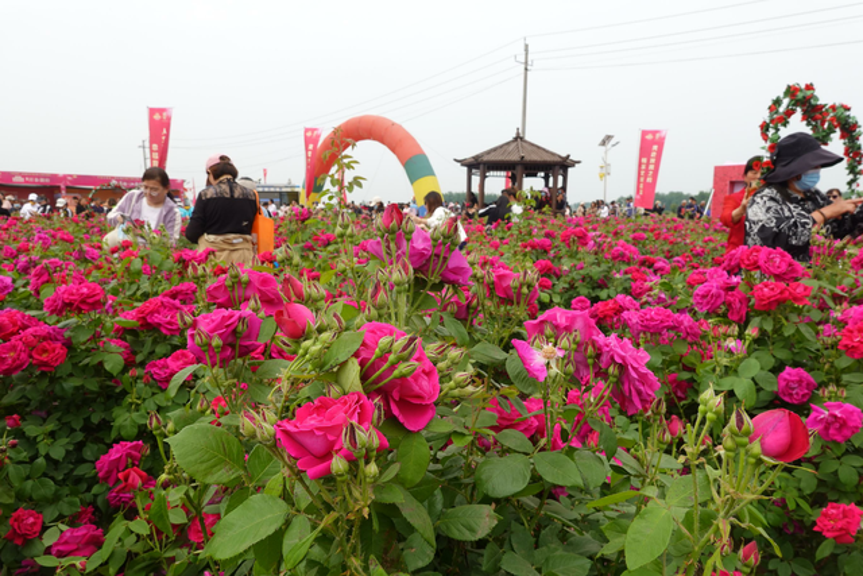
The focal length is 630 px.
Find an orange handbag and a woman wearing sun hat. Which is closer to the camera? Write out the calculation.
Orange handbag: at (263, 229), depth ≈ 428.5 cm
Woman wearing sun hat: at (794, 198), depth ≈ 350.6 cm
Depths: 350.6 < 428.5
Closer: woman wearing sun hat
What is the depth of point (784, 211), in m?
3.472
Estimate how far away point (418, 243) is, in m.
2.150
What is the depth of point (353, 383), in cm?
188.5
